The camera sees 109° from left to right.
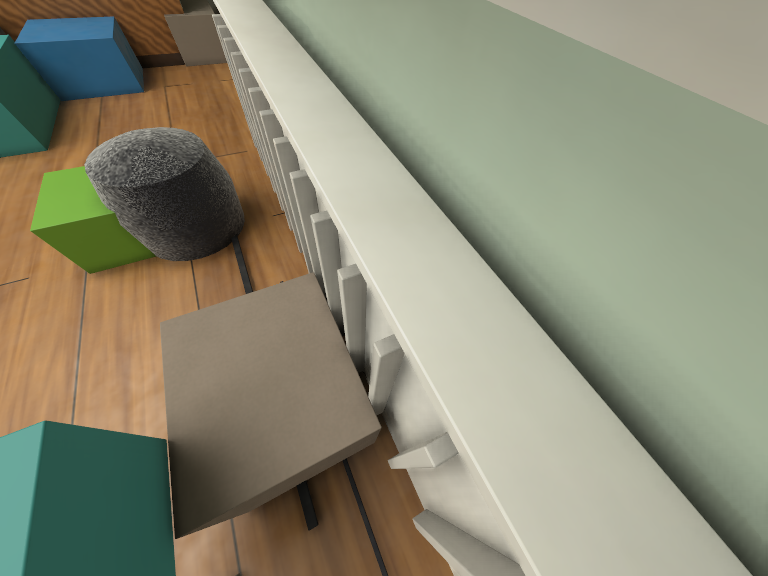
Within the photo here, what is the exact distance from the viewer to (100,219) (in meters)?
0.722

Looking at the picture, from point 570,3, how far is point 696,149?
10.4 cm

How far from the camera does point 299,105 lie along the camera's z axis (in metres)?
0.372

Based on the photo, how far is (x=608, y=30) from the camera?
0.141 m

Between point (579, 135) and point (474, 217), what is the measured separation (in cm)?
11.6

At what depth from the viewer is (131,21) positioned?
4.745 ft

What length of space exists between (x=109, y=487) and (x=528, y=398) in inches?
15.78

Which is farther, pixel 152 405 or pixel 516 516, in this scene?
pixel 152 405

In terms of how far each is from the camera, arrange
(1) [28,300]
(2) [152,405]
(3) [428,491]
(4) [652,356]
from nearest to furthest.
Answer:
(4) [652,356]
(3) [428,491]
(2) [152,405]
(1) [28,300]

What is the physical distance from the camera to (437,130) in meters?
0.286

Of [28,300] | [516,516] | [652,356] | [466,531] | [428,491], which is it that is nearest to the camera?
[516,516]

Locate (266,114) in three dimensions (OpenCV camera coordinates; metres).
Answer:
(-0.201, -0.297, 0.471)

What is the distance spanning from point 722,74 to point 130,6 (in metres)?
2.360

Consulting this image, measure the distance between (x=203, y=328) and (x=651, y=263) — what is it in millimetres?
577

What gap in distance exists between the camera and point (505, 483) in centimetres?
15.2

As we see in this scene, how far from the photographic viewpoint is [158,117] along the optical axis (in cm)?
132.0

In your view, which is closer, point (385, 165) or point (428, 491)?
point (385, 165)

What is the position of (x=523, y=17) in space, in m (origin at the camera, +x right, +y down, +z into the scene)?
(0.089, -0.172, 0.175)

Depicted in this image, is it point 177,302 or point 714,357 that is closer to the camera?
point 714,357

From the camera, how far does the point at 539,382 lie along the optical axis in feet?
0.606

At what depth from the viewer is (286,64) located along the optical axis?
1.456ft

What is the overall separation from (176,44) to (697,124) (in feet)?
7.791

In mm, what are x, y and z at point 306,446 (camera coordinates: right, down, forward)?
(-111, 228, 395)
